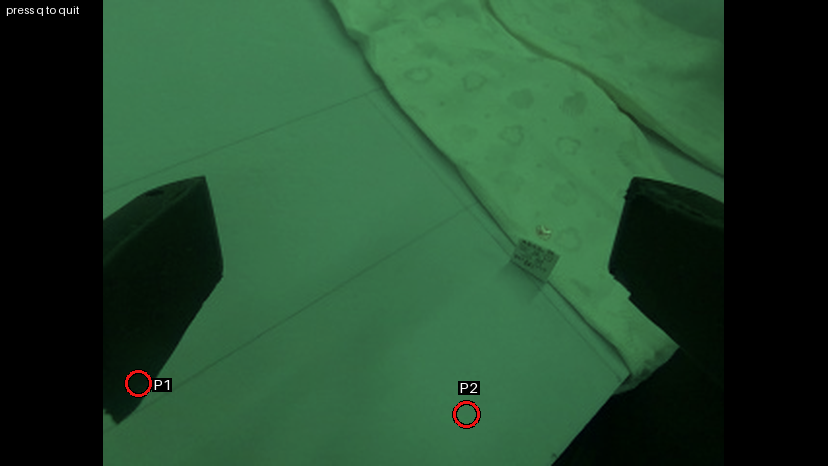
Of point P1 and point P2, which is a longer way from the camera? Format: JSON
{"estimate": "point P2"}

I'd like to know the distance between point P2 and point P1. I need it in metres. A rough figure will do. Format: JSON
{"estimate_m": 0.13}

